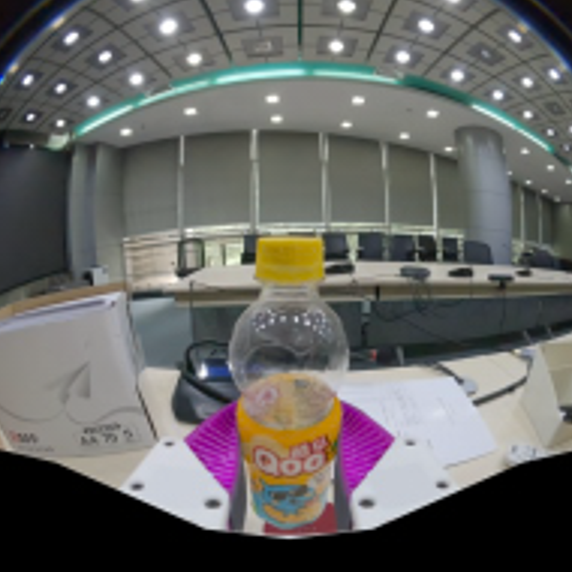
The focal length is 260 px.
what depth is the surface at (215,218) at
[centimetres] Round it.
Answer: 470cm.
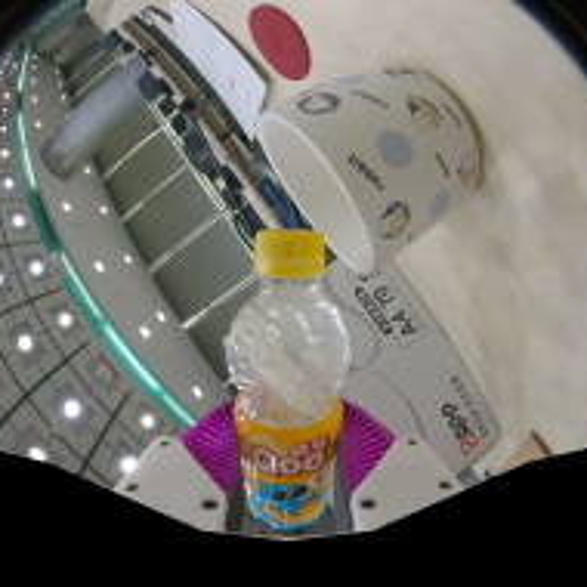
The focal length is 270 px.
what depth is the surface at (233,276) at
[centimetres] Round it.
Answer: 502cm.
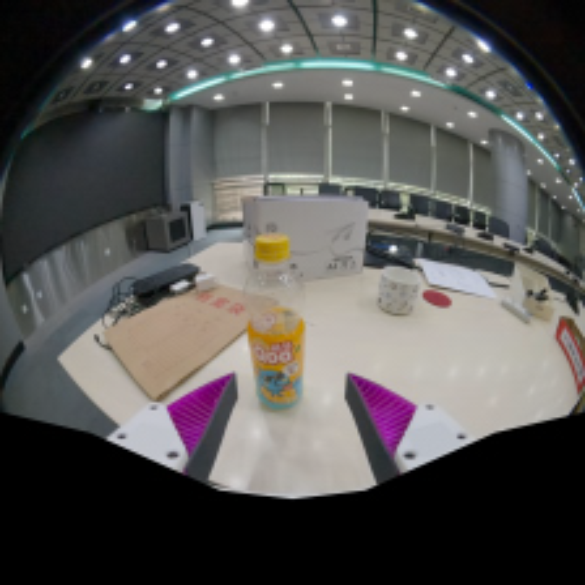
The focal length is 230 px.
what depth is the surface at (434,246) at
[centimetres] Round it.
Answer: 185cm.
